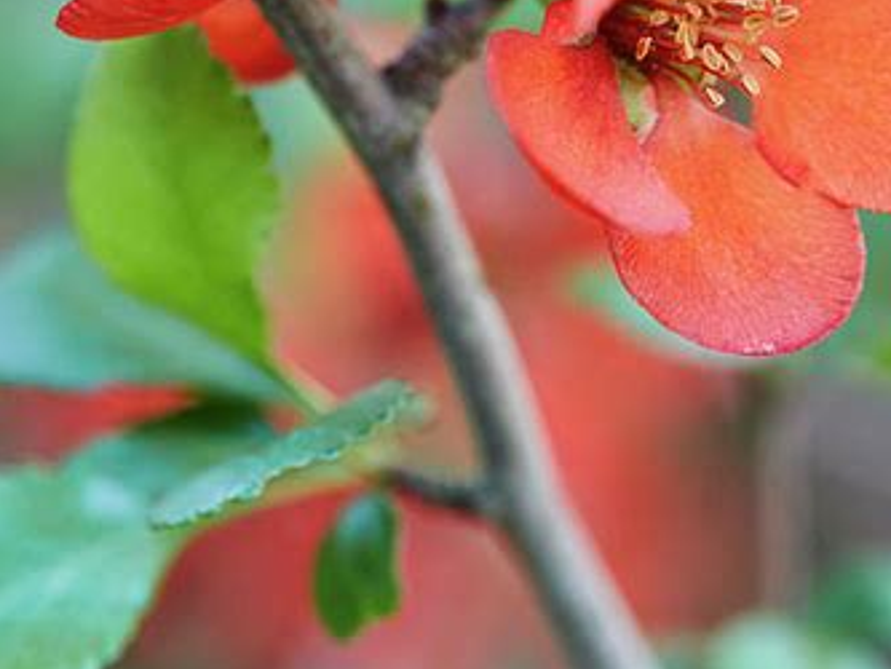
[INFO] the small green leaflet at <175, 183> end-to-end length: 1 inch
